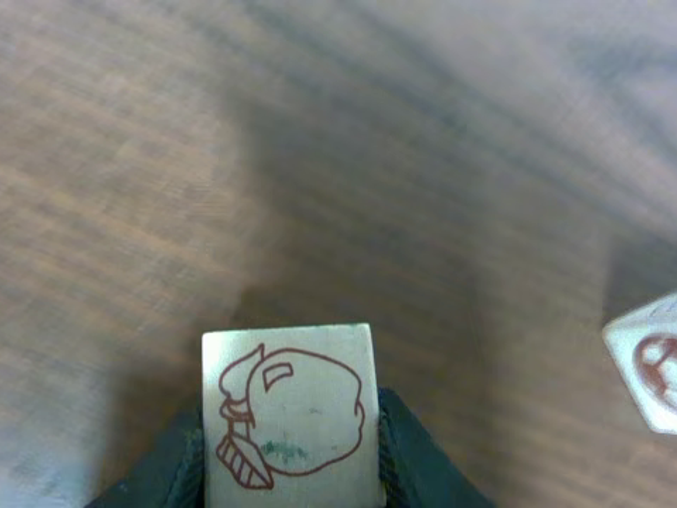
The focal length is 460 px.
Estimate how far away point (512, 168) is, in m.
0.138
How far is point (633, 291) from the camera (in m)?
0.134
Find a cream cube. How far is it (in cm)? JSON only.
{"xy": [673, 339], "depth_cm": 11.0}
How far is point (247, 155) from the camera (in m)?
0.123
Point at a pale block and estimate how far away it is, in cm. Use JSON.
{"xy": [288, 376], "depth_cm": 8.0}
